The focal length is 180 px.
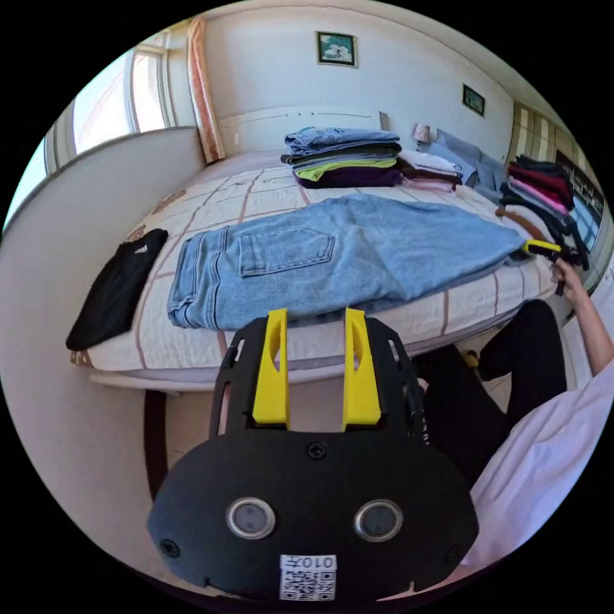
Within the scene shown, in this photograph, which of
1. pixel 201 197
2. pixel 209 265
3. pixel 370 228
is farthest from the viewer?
pixel 201 197

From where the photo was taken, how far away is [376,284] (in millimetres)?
255

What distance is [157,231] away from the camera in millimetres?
419

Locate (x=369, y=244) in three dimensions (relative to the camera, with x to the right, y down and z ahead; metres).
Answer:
(0.114, -0.132, 0.318)

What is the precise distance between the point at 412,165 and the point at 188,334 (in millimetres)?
944

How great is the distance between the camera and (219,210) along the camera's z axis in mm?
512

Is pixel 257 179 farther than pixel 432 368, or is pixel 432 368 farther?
pixel 257 179

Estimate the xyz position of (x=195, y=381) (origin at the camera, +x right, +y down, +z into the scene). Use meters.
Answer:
(-0.223, 0.131, 0.294)

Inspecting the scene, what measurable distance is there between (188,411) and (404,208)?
133.2cm

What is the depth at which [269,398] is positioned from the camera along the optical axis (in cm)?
6.8

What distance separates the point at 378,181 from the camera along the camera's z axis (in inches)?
22.33

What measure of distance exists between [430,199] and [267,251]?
68.9 cm

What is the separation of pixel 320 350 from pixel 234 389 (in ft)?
0.705

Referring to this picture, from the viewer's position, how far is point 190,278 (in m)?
0.269

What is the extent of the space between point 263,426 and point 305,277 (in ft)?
0.725

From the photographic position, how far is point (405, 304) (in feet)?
0.919

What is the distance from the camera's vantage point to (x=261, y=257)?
0.276 m

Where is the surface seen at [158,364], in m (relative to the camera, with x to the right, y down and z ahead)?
(-0.288, 0.096, 0.263)

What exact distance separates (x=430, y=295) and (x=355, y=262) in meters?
0.158

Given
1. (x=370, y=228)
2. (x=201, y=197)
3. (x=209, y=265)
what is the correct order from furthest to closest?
(x=201, y=197)
(x=370, y=228)
(x=209, y=265)

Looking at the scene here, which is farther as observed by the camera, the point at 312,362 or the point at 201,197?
the point at 201,197

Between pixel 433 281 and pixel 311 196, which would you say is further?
pixel 311 196

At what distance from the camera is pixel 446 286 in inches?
11.32
